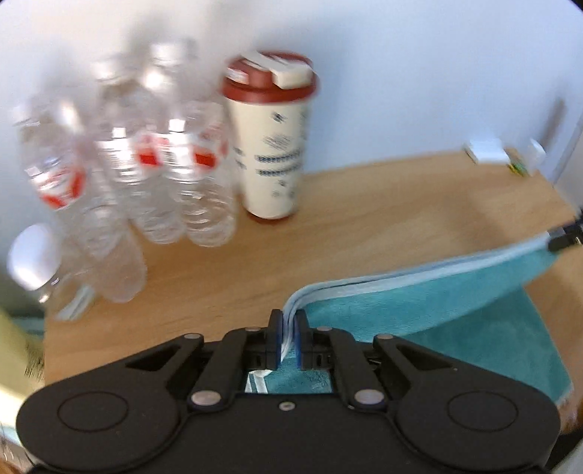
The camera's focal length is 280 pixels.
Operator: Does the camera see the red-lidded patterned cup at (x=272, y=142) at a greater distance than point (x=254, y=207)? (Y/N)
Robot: N.
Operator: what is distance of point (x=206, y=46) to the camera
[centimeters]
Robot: 21.4 cm.
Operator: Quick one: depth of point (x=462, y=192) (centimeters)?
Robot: 36.7 cm.
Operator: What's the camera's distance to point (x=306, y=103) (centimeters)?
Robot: 21.2 cm.
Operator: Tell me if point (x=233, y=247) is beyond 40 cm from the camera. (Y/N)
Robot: N.
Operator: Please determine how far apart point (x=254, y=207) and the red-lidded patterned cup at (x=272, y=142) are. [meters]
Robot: 0.098 m.
